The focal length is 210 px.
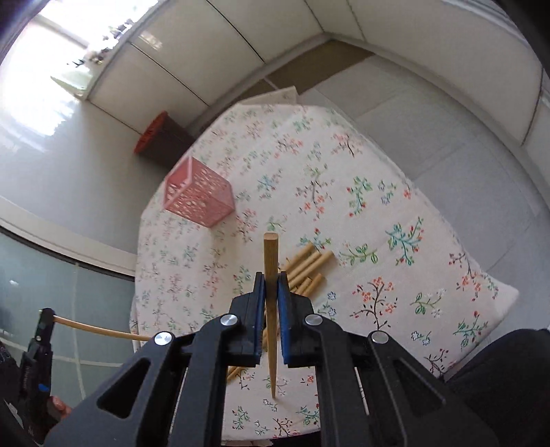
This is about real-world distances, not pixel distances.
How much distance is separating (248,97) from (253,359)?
47.26 inches

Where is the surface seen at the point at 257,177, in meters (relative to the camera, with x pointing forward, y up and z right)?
(0.351, 0.085, -0.023)

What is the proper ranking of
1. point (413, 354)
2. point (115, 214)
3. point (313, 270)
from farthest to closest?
1. point (115, 214)
2. point (313, 270)
3. point (413, 354)

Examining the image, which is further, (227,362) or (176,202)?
(176,202)

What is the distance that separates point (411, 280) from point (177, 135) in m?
1.073

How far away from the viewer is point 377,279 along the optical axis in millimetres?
202

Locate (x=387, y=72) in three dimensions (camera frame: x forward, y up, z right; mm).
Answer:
(575, 612, 461)

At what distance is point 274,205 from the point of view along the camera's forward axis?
31.1 cm

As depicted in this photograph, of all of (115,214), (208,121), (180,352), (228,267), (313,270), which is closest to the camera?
(180,352)

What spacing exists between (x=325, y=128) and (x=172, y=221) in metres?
0.383

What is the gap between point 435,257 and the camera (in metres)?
0.172

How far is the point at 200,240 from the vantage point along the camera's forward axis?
0.380 m

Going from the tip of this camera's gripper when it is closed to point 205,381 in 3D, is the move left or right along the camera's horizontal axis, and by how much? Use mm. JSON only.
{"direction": "left", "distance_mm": 19}

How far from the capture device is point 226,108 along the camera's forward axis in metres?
1.063

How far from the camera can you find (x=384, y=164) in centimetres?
23.9

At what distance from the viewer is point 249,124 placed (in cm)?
42.2

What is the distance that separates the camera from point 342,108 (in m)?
0.637

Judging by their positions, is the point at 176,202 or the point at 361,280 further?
the point at 176,202

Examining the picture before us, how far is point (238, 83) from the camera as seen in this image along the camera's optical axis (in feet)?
3.189

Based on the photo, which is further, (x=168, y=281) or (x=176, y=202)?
(x=168, y=281)

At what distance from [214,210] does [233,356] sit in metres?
0.293

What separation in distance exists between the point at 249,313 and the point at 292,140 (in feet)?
1.041

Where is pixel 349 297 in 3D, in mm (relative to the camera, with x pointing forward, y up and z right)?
(213, -76, 85)

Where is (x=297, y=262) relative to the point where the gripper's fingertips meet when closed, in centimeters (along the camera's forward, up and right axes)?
(12.9, -0.7, 3.1)

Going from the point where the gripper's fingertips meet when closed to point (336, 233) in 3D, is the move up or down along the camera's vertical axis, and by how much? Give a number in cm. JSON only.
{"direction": "up", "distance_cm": 3.0}

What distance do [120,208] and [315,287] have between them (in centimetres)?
82.7

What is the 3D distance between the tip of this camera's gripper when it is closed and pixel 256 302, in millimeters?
39
